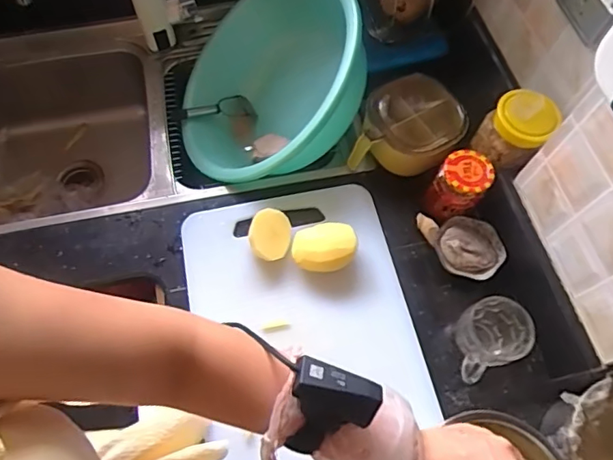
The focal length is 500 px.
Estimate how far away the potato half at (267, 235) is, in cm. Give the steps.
Opposite edges: (269, 208), (269, 262)
Real size: about 7.8 cm
Size in pixels = 262 - 208 = 54 px
Distance from the camera = focal length * real size / size in pixels = 500 * 7.8 / 54 = 72.2 cm
